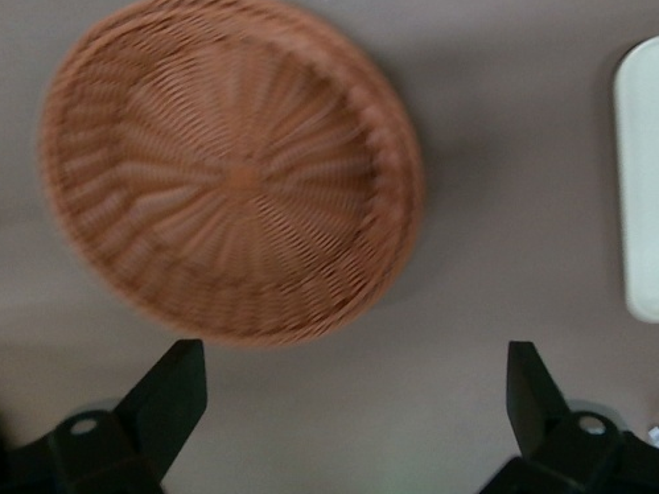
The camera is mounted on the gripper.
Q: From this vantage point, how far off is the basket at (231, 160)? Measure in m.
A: 0.425 meters
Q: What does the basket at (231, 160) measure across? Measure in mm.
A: 286 millimeters
